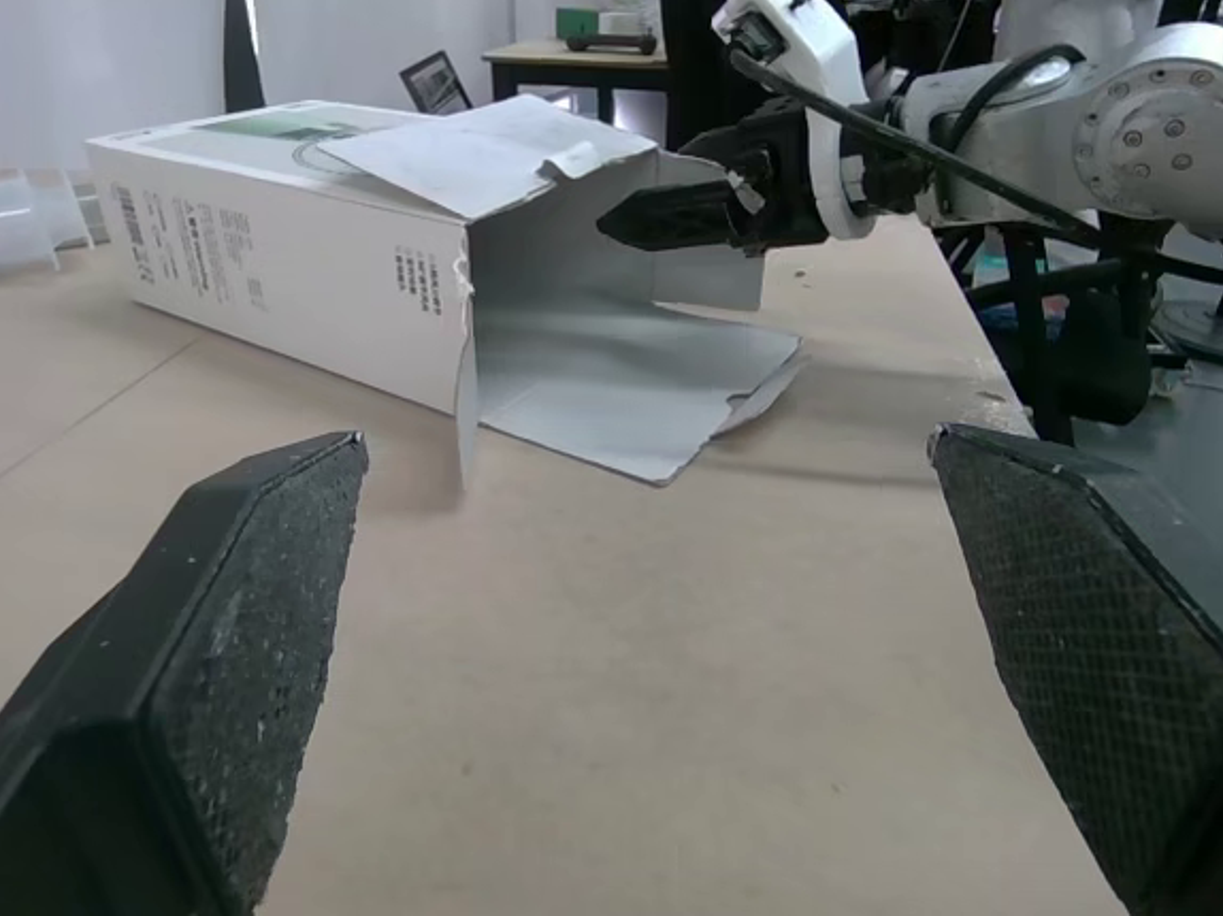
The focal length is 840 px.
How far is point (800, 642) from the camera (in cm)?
24.0
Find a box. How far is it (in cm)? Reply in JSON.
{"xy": [422, 256], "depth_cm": 32.1}
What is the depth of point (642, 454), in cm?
32.3
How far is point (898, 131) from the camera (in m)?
0.318
